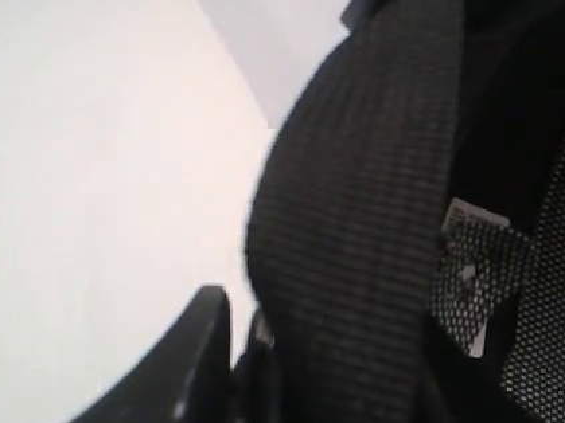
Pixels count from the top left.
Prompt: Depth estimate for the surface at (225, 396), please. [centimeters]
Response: 10.4 cm from the camera.

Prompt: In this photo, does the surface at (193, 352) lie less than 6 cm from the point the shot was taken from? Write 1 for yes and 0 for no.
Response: 0

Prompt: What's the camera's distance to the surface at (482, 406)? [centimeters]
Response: The surface at (482, 406) sits about 8.0 cm away.

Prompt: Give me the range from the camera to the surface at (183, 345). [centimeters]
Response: Close to 9.4 cm.

